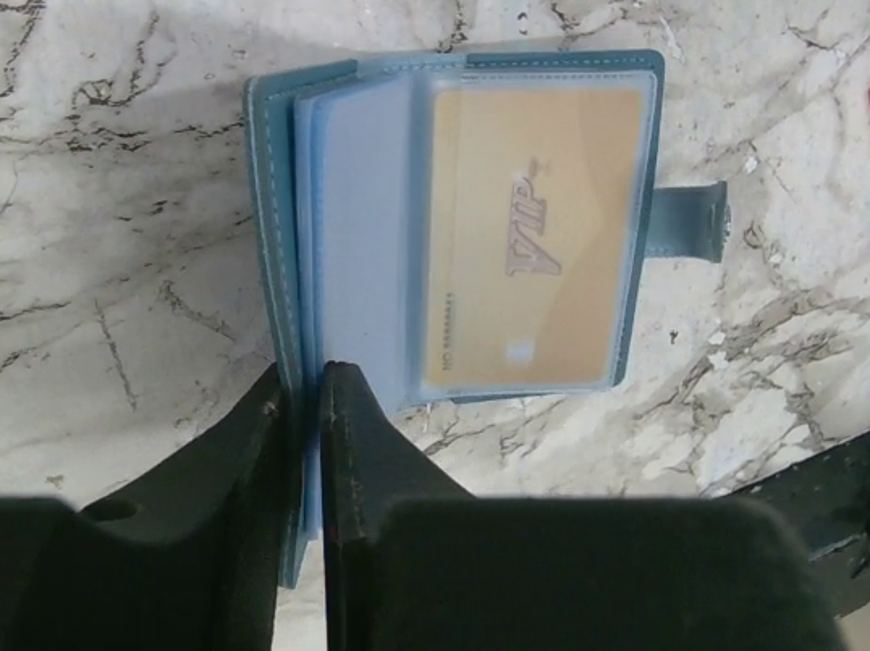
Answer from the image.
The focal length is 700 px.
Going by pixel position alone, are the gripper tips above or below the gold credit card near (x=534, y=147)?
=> below
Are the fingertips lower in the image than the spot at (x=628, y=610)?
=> no
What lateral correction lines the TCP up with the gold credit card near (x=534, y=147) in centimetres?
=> right 5.9
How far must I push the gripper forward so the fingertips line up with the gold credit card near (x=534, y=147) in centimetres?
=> 6.7
